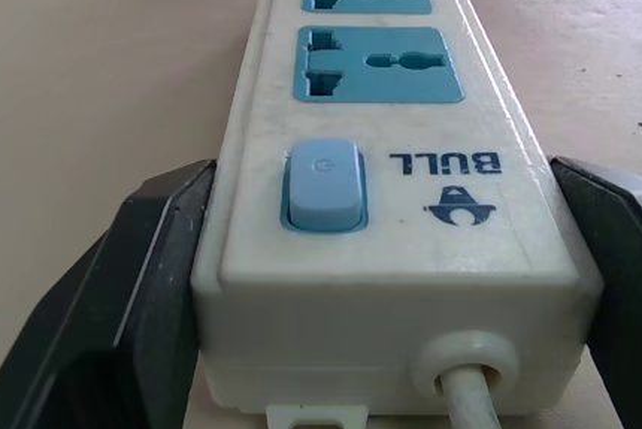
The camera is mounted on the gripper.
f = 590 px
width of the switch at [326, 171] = 1.1cm.
